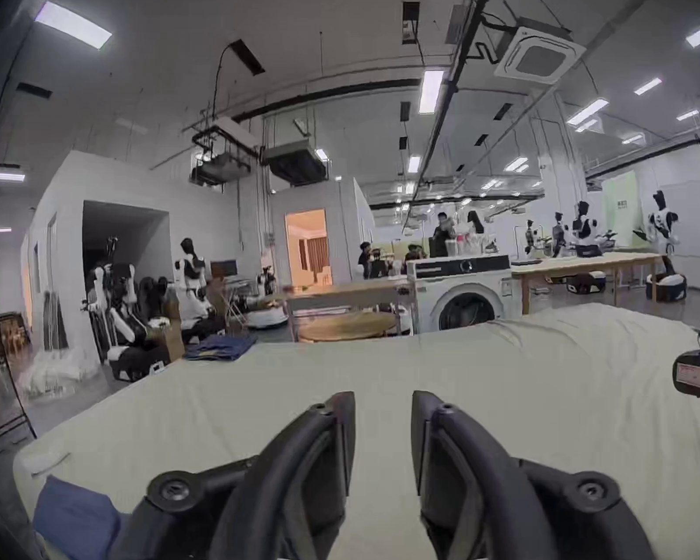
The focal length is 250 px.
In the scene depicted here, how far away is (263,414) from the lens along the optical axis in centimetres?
48.8

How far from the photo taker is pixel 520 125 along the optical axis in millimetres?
5383

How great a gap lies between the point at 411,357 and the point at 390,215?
8.010 m

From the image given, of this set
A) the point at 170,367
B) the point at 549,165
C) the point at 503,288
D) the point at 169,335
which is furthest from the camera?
the point at 549,165

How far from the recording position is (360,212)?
22.681 feet

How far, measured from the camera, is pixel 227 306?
4195 millimetres

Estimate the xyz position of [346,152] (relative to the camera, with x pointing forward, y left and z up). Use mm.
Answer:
(8421, 232, 4678)

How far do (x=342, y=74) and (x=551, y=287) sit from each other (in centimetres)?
562.2

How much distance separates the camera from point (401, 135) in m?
7.725

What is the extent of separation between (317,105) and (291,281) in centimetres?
481.4

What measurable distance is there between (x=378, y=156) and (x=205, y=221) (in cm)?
627.8

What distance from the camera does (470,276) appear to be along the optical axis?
127.4 cm

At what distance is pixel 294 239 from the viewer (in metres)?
7.055

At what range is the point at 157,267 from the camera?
4.084 m

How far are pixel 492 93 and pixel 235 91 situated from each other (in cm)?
653.2

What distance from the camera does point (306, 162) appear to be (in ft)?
16.964

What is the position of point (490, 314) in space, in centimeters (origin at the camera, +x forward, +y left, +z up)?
(130.3, -82.1, -20.0)

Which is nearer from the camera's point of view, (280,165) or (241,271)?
(280,165)

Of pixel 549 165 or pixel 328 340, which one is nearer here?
pixel 328 340

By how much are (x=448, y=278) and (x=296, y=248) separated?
6.280 m

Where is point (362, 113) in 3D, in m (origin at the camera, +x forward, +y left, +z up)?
(6.240, -0.250, 4.837)

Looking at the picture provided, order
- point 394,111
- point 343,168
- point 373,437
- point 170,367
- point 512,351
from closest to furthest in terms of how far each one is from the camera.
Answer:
point 373,437
point 512,351
point 170,367
point 394,111
point 343,168

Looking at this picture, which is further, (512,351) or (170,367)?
(170,367)
